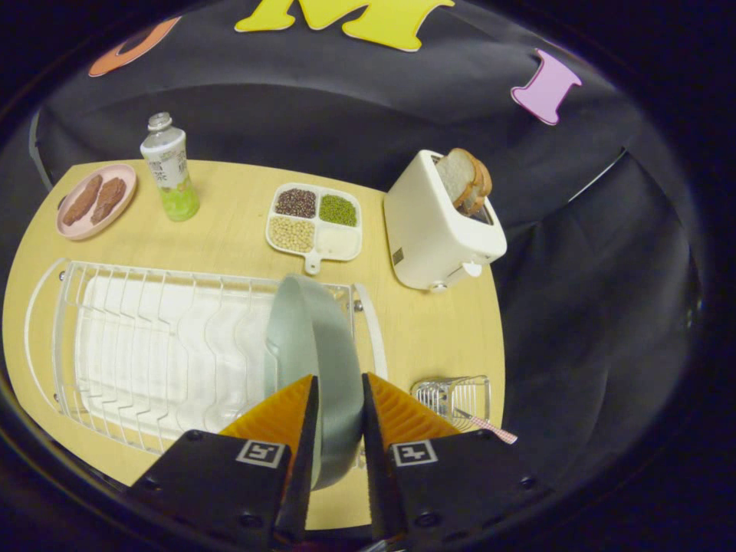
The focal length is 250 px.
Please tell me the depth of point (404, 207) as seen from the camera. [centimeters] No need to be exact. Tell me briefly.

Estimated at 42 cm.

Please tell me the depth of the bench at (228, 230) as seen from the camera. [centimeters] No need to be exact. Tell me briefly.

Estimated at 36 cm.

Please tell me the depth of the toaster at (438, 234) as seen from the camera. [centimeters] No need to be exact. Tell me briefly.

Estimated at 32 cm.

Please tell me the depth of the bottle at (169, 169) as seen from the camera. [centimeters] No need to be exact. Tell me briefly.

Estimated at 23 cm.

